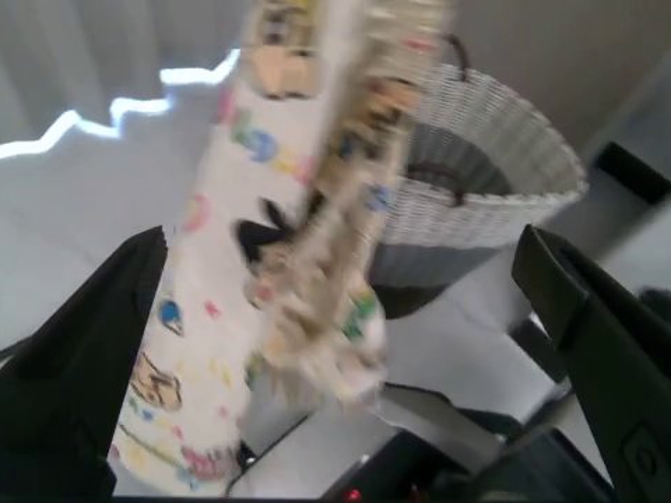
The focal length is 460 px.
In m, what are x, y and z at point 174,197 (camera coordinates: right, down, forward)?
(-0.412, -0.138, 1.144)

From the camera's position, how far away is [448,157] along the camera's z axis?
102.0 centimetres

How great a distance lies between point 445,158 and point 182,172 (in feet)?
2.184

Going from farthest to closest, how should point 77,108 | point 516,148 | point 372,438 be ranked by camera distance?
point 77,108, point 516,148, point 372,438

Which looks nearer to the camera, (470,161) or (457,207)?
(457,207)

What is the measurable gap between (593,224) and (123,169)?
1330 millimetres

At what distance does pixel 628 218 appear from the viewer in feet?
4.688

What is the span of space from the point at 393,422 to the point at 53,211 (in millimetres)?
907

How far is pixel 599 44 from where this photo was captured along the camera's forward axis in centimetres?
123.0

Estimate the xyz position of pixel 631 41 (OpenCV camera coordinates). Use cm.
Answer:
(73.4, -52.4, 118.1)

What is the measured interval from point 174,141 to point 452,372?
92.5 cm

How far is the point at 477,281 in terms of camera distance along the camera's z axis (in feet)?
3.915

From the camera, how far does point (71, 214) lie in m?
1.049

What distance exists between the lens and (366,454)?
2.093 ft

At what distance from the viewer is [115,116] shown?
4.005 feet

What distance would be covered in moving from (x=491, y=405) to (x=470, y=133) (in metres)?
0.581

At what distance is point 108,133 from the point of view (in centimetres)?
118.7

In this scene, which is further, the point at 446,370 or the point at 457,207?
the point at 446,370

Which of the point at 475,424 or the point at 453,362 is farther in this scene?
the point at 453,362

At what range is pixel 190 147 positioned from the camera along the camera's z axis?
123.6 cm

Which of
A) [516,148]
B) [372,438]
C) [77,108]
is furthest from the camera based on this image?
[77,108]

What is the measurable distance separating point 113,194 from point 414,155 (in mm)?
735

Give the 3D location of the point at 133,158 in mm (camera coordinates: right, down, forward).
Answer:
(-532, -245, 1169)
